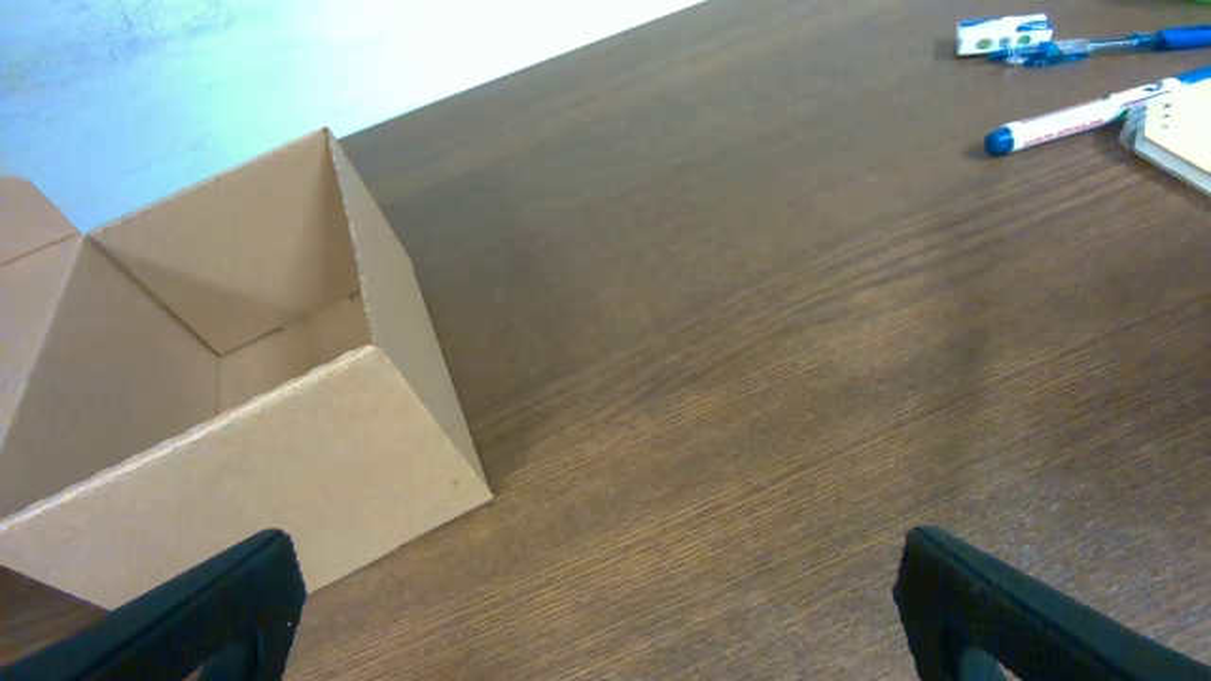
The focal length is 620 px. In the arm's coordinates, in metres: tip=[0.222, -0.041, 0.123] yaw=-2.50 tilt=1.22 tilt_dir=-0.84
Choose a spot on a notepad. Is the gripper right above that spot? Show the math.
Notepad: pixel (1166, 131)
Where the gripper would land: below the picture
Error right in the picture ≈ 0.262 m
Error up in the picture ≈ 0.251 m
Picture right, in the arm's axes = (cos(yaw), sin(yaw)) = (cos(-2.50), sin(-2.50)) = (-0.801, -0.598)
Picture up, in the arm's axes = (-sin(yaw), cos(yaw)) = (0.598, -0.801)
Move = error right × picture right + error up × picture up = 0.262 × (-0.801, -0.598) + 0.251 × (0.598, -0.801) = (-0.060, -0.358) m
Target = tip + move = (0.222, -0.041) + (-0.060, -0.358) = (0.162, -0.399) m
Length of the move = √((-0.060)² + (-0.358)²) = 0.363 m
Lined up (within 0.02 m)? 0.363 ≥ 0.02, so no
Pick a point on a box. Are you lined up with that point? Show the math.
Box: pixel (330, 437)
Where the gripper would land: below the picture
Error right in the picture ≈ -0.109 m
Error up in the picture ≈ 0.076 m
Picture right, in the arm's axes = (cos(yaw), sin(yaw)) = (cos(-2.50), sin(-2.50)) = (-0.801, -0.598)
Picture up, in the arm's axes = (-sin(yaw), cos(yaw)) = (0.598, -0.801)
Move = error right × picture right + error up × picture up = -0.109 × (-0.801, -0.598) + 0.076 × (0.598, -0.801) = (0.133, 0.004) m
Target = tip + move = (0.222, -0.041) + (0.133, 0.004) = (0.355, -0.037) m
Length of the move = √(0.133² + 0.004²) = 0.133 m
Lined up (within 0.02 m)? 0.133 ≥ 0.02, so no
